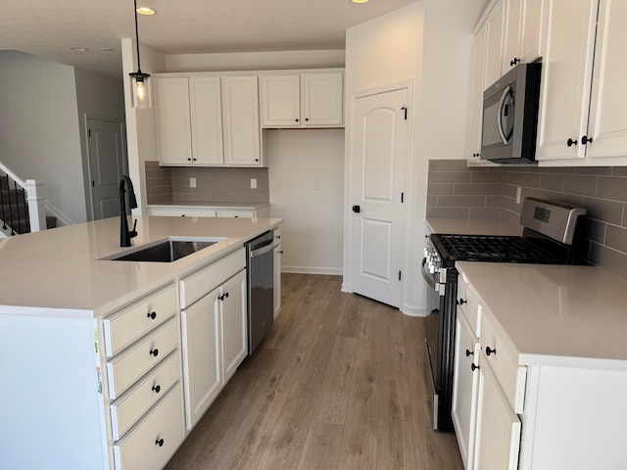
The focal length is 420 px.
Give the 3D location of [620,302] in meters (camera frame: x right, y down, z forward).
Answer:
(0.98, 0.21, 1.35)

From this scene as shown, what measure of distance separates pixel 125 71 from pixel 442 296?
3.95 metres

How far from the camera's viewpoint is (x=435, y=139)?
3525mm

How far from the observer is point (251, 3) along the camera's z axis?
336 cm

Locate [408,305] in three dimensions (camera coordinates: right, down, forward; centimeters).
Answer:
(85, 63, 378)

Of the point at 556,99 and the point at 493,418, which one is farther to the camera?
the point at 556,99

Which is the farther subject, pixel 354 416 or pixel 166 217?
pixel 166 217

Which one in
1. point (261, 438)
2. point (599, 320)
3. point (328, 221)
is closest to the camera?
point (599, 320)

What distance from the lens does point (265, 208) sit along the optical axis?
4980 millimetres

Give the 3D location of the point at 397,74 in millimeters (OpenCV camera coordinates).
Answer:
(722, -1381, 3641)

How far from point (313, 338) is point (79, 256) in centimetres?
185

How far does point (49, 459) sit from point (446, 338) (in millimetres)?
1661

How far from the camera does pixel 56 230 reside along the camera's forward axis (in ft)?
8.75

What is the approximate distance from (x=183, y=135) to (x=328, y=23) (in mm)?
2028

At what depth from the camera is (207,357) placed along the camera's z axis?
2078 millimetres

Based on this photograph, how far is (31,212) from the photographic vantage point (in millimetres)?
4523

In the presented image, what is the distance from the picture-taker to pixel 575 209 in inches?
73.8

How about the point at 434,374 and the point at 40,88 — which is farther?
the point at 40,88

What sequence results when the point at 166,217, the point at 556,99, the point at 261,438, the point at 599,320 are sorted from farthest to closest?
1. the point at 166,217
2. the point at 261,438
3. the point at 556,99
4. the point at 599,320

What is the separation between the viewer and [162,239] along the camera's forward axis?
245 cm

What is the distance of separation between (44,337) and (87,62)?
494 centimetres

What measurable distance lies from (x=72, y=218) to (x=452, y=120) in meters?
5.12

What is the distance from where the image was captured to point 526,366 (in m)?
1.03
